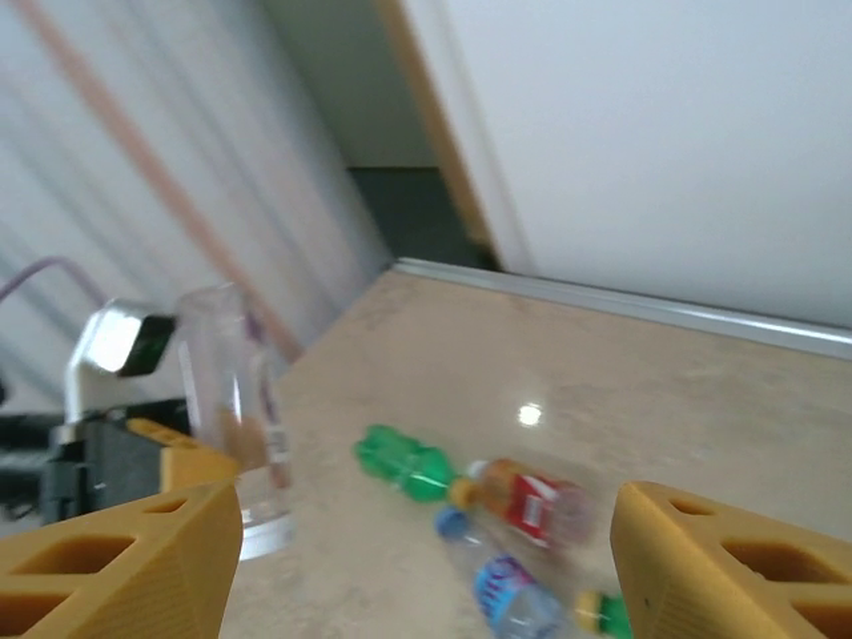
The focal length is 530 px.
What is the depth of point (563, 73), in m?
0.615
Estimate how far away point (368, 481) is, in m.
0.643
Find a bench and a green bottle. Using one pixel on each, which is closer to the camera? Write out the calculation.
Bench: pixel (530, 414), depth ≈ 62.1 cm
Green bottle: pixel (406, 466), depth ≈ 56.0 cm
Depths: 56.0 < 62.1
Closer: green bottle
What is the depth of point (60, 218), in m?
0.686
